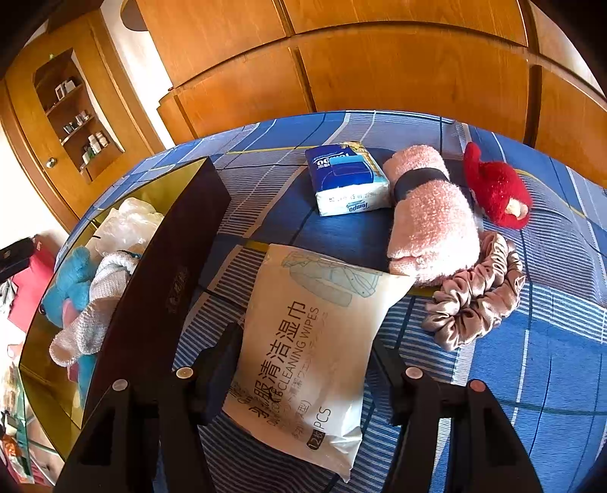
Does the point at (322, 212) appear closer to the camera than the point at (374, 357) in this picture?

No.

Distance of the point at (146, 386) relative to the point at (322, 212)? Answer in a sentence.

The vector from the point at (322, 212) to the point at (146, 386) has a length of 14.6cm.

Estimate the camera's range to the point at (495, 234). Answer in a sentence.

The camera sees the point at (495, 234) at a depth of 9.4cm.

Give the depth of the point at (443, 216) relative to the camera. Tell me briefly.

The camera is separated from the point at (443, 216) by 9.2cm.

Work out how far the point at (352, 246) is from the camera's viewpoint. Answer in a sentence.

Judging by eye, the point at (352, 246) is 14.5cm from the camera.

From the camera, how far is the point at (146, 386)? Tell me briefly.

The camera is separated from the point at (146, 386) by 6.4cm.

How far into the scene is the point at (450, 111), counting from the camera? Tell me briefly.

The point at (450, 111) sits 23.5cm from the camera.

